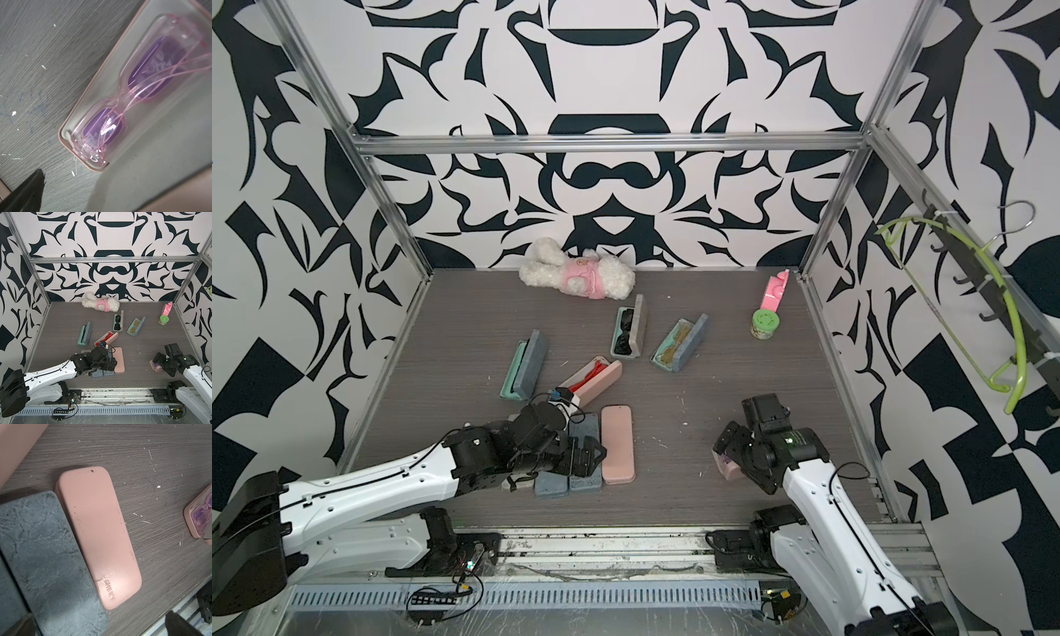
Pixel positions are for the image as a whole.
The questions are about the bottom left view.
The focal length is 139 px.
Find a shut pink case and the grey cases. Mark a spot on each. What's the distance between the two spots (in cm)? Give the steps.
Shut pink case: pixel (98, 535), depth ≈ 16.2 cm
Grey cases: pixel (46, 563), depth ≈ 13.3 cm
Difference in the image plane ≈ 5.6 cm
Depth difference = 16.2 - 13.3 = 2.9 cm
Distance = sqrt(difference in the image plane^2 + depth difference^2) = sqrt(5.6^2 + 2.9^2) = 6.3 cm
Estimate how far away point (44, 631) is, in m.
0.128
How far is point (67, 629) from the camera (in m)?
0.138
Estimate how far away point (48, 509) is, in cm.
13.6
